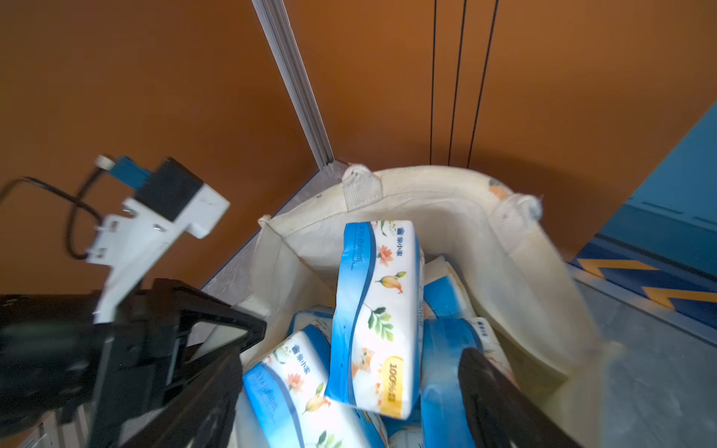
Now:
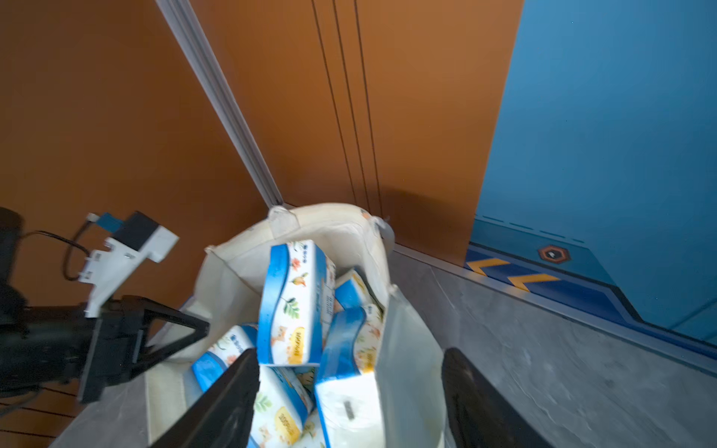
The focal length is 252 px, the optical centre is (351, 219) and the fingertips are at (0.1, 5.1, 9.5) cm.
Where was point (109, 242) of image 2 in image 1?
[131, 204]
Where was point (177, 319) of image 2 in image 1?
[226, 319]
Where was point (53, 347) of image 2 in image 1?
[46, 365]
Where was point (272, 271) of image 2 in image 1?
[349, 262]
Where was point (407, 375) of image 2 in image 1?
out of view
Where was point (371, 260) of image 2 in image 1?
[505, 260]
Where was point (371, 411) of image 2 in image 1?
out of view
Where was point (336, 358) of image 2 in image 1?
[454, 419]
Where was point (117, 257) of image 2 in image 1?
[143, 228]
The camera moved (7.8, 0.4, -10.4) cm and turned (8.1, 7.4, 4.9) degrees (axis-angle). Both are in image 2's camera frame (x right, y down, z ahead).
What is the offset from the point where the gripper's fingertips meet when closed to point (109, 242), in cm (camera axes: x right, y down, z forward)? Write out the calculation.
Same point in image 1: (131, 204)
Lens distortion: small
Corrected for the turn = (131, 204) rotated by (-8.1, -7.4, -4.9) degrees = (65, 263)
Shift in x = 65 - 109 = -44 px
Pixels from centre = 65 - 351 = -286 px
Depth = (focal length * move right - pixels from centre * move ahead) / shift = (252 * 7.8 - (-286) * (-10.4)) / (-44) = (1965.6 - 2974.4) / (-44) = -1008.8 / (-44) = 22.9 cm
Right of the camera: about -22.1 cm
Down from the camera: about 1.9 cm
Offset = (right, down, depth) - fingertips = (-22.1, 1.9, 22.9) - (0.1, 5.1, 9.5) = (-22.2, -3.2, 13.4) cm
If I closed now, would that point be between the fingertips? no
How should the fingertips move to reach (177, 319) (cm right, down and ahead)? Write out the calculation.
Same point in image 1: (226, 319)
Lens distortion: small
Corrected for the turn = (226, 319) rotated by (-8.1, -7.4, -4.9) degrees = (183, 387)
Shift in y = 387 - 319 = 68 px
Pixels from centre = 387 - 219 = 168 px
Depth = (focal length * move down - pixels from centre * move ahead) / shift = (252 * 0.4 - 168 * (-10.4)) / 68 = (100.8 - (-1747.2)) / 68 = 1848 / 68 = 27.2 cm
Right of the camera: about -18.8 cm
Down from the camera: about 10.0 cm
Offset = (right, down, depth) - fingertips = (-18.8, 10.0, 27.2) - (0.1, 5.1, 9.5) = (-18.9, 4.9, 17.7) cm
If I closed now, would that point be between the fingertips? no
